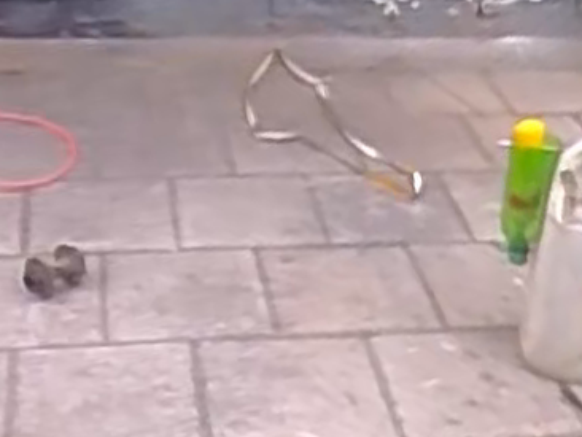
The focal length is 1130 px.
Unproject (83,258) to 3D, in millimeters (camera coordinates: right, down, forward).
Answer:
(-306, 58, 1650)

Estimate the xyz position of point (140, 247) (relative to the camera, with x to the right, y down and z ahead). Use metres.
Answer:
(-0.234, 0.044, 1.748)

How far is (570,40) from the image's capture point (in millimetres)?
2443

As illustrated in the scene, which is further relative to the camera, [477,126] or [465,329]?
[477,126]

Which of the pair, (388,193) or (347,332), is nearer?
(347,332)

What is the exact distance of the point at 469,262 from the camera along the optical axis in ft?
5.775

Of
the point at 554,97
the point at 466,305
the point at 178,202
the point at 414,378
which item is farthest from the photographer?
the point at 554,97

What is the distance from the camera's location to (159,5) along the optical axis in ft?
7.647

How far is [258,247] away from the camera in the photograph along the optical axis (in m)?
1.745

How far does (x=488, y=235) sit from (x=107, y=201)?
2.025 ft

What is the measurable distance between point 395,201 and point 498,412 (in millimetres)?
576

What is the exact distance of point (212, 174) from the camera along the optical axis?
194.2 centimetres

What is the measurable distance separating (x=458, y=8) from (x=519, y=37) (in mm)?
150

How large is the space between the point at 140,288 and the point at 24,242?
239 mm

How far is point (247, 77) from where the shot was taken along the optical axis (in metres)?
2.278

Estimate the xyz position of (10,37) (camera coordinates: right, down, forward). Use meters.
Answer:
(-0.577, -0.373, 2.287)

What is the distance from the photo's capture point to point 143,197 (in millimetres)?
1834

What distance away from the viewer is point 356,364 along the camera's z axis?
4.982 ft

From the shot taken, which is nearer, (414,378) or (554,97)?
(414,378)

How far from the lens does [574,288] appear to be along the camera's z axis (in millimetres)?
1438

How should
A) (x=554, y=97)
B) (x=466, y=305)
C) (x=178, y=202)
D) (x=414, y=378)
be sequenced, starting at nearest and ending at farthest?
(x=414, y=378)
(x=466, y=305)
(x=178, y=202)
(x=554, y=97)

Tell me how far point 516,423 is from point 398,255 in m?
0.445

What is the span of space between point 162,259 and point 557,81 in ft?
3.109
